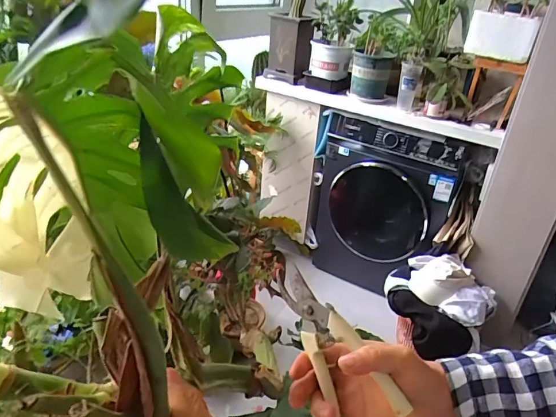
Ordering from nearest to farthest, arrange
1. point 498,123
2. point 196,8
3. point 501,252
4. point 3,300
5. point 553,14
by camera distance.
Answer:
point 3,300 < point 553,14 < point 498,123 < point 501,252 < point 196,8

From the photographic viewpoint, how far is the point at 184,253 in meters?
0.324

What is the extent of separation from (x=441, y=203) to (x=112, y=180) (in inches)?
64.35

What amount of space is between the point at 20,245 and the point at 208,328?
0.765 m

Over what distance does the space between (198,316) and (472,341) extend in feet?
3.321

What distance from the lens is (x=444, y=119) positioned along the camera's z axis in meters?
1.646

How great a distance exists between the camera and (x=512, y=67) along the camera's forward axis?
1.478m

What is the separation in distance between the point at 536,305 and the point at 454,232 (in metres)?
0.504

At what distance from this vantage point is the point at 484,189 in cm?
169.9

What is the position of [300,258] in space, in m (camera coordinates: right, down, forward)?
(0.121, 0.269, 2.302)

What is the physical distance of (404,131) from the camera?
172.1cm

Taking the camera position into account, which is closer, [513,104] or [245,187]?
[245,187]

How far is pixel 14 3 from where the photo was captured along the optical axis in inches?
27.28

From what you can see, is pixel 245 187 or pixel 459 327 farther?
pixel 459 327

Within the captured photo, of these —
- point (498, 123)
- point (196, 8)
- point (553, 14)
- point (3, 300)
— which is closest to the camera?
point (3, 300)

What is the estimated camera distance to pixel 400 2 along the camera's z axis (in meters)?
2.041

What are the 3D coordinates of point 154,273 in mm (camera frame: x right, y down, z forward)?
(-83, 44, 300)

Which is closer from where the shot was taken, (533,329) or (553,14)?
(553,14)

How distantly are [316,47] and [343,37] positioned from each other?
13.5 centimetres

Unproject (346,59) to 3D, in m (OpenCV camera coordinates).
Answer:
(0.286, -0.625, 1.783)

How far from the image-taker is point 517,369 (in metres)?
0.381

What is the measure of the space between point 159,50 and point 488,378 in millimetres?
462

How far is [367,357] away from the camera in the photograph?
35.4 centimetres
